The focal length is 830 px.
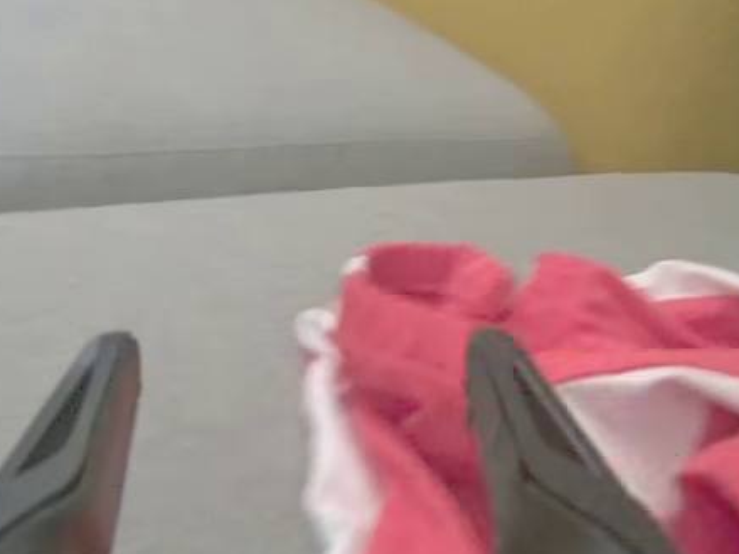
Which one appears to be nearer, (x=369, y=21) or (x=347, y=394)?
(x=347, y=394)

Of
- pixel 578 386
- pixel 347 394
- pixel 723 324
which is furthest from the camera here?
pixel 723 324

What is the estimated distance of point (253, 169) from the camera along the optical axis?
54.4 centimetres

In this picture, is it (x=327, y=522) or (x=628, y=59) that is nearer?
(x=327, y=522)

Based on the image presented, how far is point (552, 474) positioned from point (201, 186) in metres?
0.469

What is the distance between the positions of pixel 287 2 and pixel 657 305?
0.591m

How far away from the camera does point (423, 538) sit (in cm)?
17.6

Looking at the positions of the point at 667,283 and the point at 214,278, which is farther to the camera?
the point at 214,278

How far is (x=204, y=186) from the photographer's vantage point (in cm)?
52.7

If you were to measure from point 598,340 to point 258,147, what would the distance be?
1.171 feet

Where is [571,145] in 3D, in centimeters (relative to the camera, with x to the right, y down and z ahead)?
(18.2, -11.9, 76.8)

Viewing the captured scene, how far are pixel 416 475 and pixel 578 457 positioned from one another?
0.373ft

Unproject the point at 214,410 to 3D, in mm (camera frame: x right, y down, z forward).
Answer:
(-44, 38, 234)

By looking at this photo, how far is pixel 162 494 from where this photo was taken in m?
0.203

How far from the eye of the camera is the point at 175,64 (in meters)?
0.574

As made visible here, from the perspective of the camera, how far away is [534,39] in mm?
798

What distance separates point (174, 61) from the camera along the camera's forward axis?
0.577 metres

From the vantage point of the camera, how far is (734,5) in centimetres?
65.7

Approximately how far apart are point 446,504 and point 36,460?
0.120 metres

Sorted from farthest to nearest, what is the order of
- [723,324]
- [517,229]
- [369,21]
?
[369,21], [517,229], [723,324]

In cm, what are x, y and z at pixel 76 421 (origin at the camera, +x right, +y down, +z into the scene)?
(-3.2, 1.6, 8.7)

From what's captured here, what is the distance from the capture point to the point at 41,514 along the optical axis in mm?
74
